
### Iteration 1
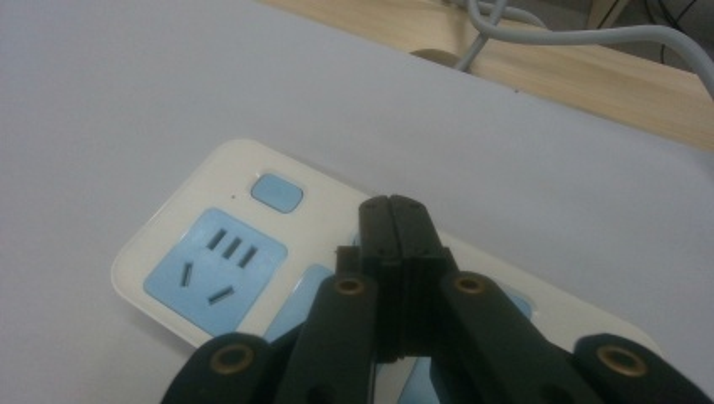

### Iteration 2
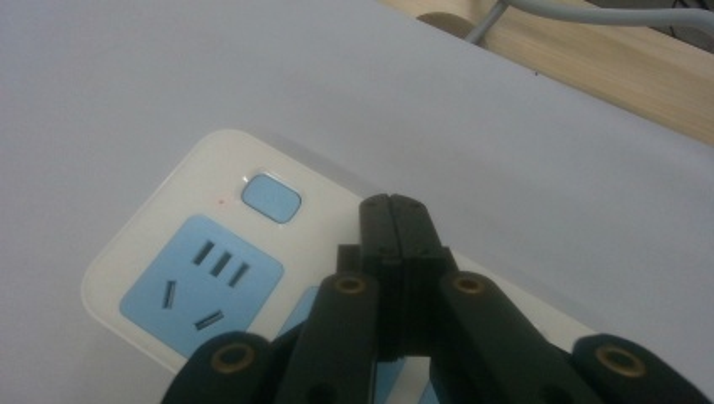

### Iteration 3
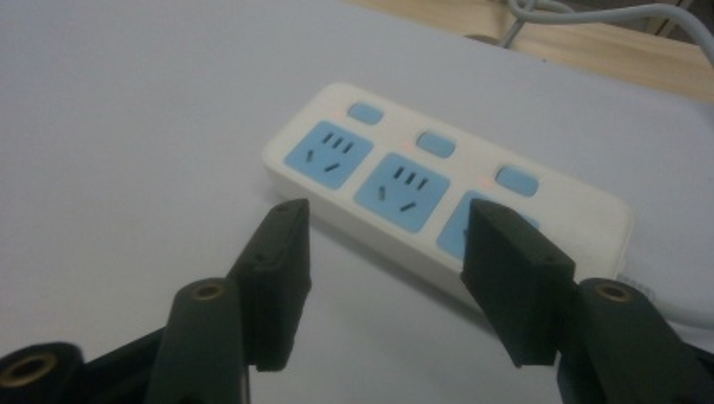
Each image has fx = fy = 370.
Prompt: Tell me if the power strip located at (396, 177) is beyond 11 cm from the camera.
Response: Yes.

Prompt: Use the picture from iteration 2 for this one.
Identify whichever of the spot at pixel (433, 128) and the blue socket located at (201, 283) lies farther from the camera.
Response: The spot at pixel (433, 128).

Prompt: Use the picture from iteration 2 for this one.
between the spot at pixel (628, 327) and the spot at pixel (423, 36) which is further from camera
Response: The spot at pixel (423, 36).

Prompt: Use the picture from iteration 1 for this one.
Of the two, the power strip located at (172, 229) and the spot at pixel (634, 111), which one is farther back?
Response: The spot at pixel (634, 111).

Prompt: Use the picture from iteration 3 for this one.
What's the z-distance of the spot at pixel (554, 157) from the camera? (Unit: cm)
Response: 21.4 cm.

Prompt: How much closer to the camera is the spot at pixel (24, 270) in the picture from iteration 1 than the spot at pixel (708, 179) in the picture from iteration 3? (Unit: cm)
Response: 5.5 cm.

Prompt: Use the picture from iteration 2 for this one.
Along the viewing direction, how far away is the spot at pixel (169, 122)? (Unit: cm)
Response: 15.7 cm.

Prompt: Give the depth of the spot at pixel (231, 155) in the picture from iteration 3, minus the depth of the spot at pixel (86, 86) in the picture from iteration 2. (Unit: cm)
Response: 6.5 cm.

